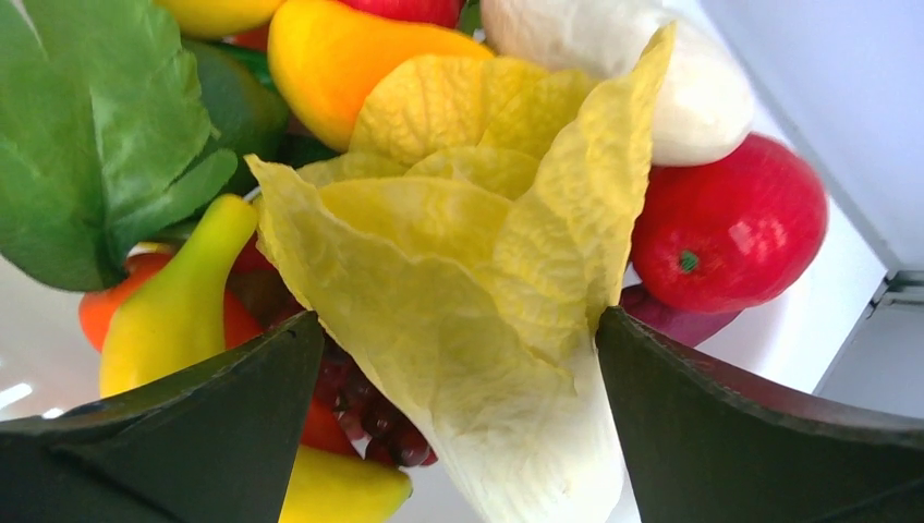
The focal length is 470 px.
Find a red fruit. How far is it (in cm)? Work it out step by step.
Location: (732, 220)
Edges: (707, 164), (756, 304)
Apparent size = sqrt((756 - 707)^2 + (304 - 164)^2) = 148 px
Real size: about 5.9 cm
Distance = focal length * real size / apparent size = 470 * 5.9 / 148 = 18.7 cm
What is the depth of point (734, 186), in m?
0.173
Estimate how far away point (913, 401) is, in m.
0.398
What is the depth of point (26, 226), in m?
0.124
